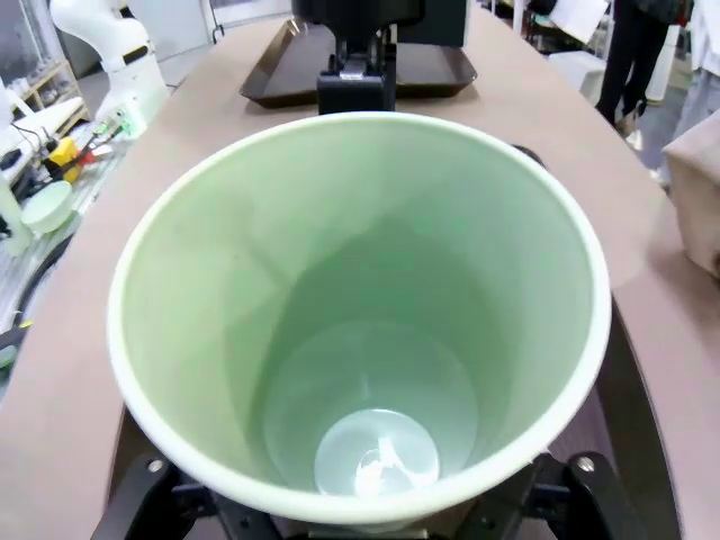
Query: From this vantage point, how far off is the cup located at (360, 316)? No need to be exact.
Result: Roughly 0.16 m
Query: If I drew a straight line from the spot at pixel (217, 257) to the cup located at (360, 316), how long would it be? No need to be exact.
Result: Roughly 0.07 m
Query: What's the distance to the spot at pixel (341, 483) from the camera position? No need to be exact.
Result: Roughly 0.16 m
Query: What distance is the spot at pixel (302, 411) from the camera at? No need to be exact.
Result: Roughly 0.16 m
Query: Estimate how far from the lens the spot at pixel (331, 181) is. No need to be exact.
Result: Roughly 0.12 m
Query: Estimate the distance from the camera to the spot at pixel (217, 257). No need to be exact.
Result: Roughly 0.11 m
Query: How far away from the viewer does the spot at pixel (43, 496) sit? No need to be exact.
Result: Roughly 0.18 m
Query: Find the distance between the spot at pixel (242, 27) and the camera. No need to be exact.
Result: Roughly 0.76 m
